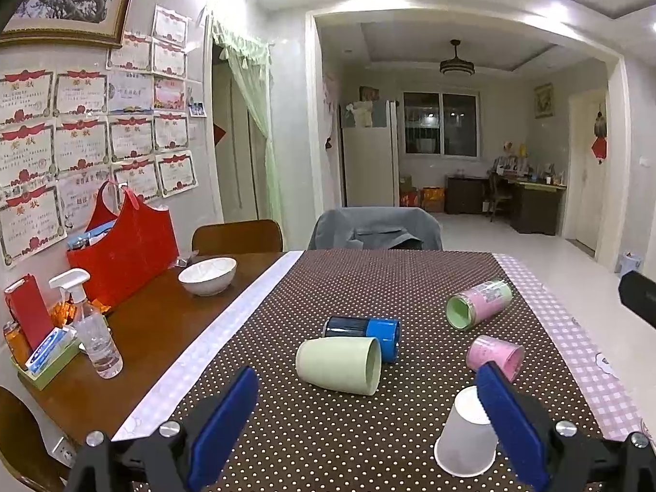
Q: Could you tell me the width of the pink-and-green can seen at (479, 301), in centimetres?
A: Best guess: 6.2 cm.
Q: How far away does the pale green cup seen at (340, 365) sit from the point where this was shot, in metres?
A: Close to 0.361 m.
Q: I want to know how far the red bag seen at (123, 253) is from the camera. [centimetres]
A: Somewhere near 68.2 cm.
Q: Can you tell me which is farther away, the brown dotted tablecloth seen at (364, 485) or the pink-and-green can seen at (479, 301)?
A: The pink-and-green can is deeper.
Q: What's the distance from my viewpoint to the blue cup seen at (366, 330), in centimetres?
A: That's 43.1 cm.
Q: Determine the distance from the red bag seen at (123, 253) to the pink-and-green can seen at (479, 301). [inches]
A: Close to 38.2 in.
